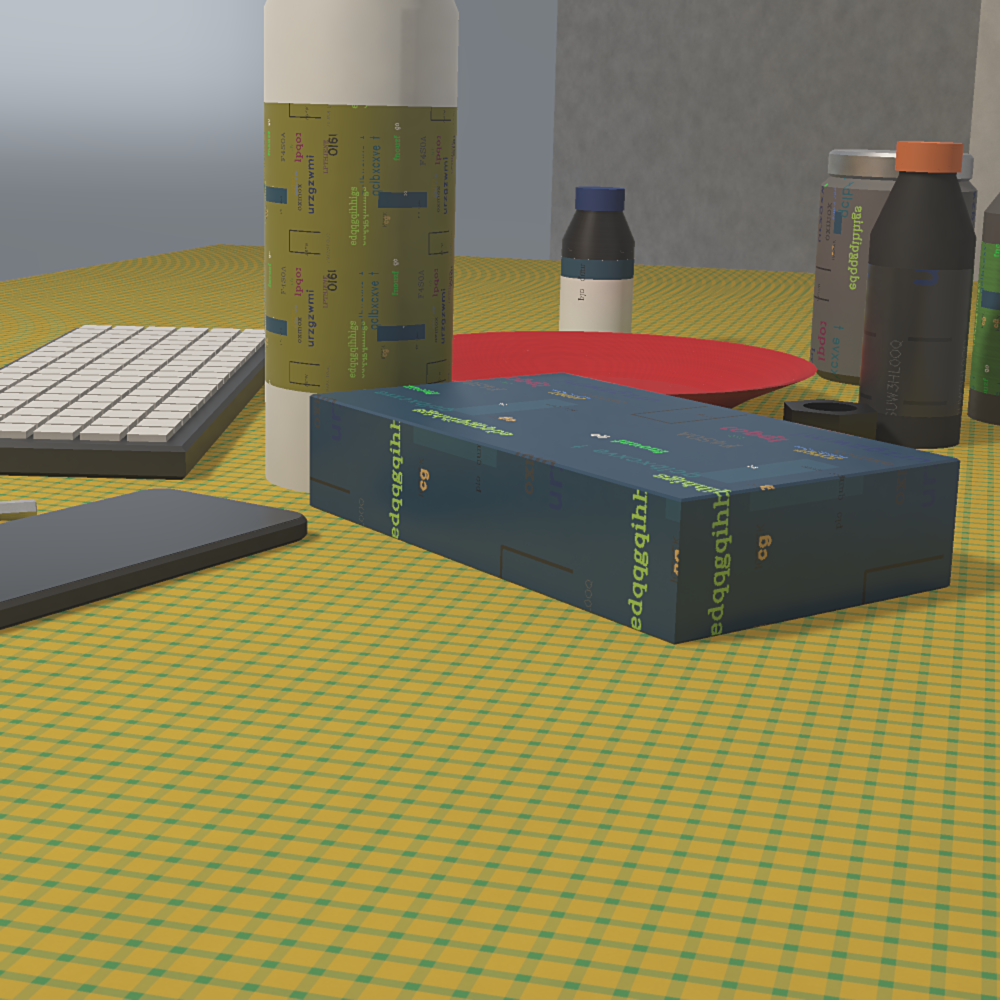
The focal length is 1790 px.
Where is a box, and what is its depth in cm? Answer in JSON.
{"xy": [637, 499], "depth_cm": 52.4}
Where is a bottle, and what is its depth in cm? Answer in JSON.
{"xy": [597, 264], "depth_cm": 106.9}
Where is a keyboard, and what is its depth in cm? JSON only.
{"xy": [125, 400], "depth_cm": 80.4}
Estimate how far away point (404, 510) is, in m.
0.627
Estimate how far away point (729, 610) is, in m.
0.529
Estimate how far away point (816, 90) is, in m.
5.428
